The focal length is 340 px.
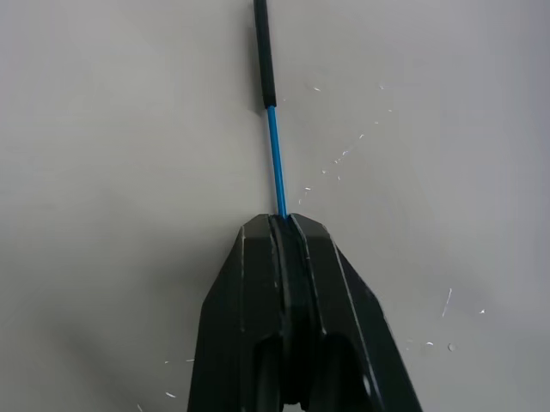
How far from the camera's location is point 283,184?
10.4 cm

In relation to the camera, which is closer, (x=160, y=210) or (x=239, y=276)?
(x=239, y=276)

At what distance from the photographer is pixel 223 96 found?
0.323ft

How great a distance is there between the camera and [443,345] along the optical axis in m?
0.108

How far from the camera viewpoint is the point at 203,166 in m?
0.098

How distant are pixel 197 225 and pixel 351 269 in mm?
47

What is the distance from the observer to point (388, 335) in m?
0.058

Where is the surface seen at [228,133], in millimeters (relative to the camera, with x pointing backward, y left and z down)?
(-100, 13, -21)

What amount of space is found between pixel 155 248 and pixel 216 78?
0.170ft

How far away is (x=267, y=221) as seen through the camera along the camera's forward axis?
8.1cm

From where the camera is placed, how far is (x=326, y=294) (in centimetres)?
6.1

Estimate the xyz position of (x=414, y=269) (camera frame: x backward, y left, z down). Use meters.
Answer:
(-0.106, -0.046, 0.020)

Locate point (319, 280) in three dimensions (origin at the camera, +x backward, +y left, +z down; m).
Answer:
(-0.064, -0.009, 0.014)

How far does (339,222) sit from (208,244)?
0.040 m

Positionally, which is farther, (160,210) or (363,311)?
(160,210)

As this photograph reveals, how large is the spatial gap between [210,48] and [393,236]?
80 mm

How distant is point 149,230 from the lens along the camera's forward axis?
0.094 m

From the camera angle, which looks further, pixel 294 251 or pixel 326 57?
pixel 326 57

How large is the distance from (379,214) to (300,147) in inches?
1.28

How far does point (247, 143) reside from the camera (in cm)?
10.0

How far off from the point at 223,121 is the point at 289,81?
2.4cm
